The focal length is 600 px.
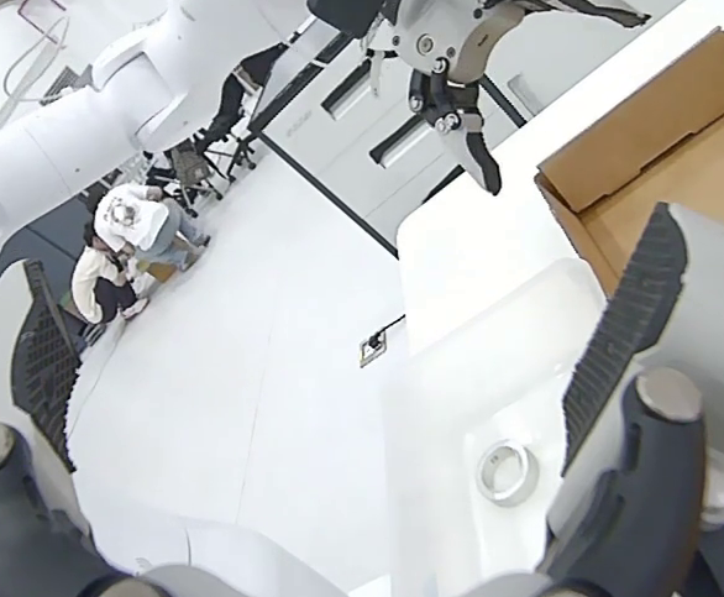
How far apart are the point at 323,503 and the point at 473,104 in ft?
5.772

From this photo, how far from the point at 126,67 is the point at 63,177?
0.111m

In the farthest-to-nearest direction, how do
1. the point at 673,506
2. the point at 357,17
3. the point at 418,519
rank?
the point at 418,519 → the point at 357,17 → the point at 673,506

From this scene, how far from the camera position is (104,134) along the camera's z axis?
20.04 inches

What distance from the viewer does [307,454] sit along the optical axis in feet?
7.023

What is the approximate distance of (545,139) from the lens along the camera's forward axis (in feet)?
2.381

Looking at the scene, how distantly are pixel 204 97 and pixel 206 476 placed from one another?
7.696ft

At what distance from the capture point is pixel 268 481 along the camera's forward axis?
7.313 feet

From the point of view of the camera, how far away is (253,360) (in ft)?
9.542

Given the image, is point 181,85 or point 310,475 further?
point 310,475

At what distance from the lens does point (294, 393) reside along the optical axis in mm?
2440

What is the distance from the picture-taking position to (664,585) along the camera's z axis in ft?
0.221

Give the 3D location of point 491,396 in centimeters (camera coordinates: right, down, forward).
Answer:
(10.9, 8.7, 54.7)

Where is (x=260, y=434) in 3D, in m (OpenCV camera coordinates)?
(-0.443, 0.544, 2.482)

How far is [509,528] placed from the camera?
46.7cm

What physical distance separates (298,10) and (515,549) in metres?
0.433

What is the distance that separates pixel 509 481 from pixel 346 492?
1.456 metres

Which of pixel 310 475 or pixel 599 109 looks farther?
pixel 310 475

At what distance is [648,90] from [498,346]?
0.930 feet

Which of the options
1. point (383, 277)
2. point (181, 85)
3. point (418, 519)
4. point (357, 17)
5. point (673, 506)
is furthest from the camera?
point (383, 277)

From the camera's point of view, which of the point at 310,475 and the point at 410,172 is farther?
the point at 310,475

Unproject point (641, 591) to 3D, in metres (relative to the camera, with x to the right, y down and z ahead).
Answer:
(0.029, 0.031, 0.066)

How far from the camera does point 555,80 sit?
3.237 feet
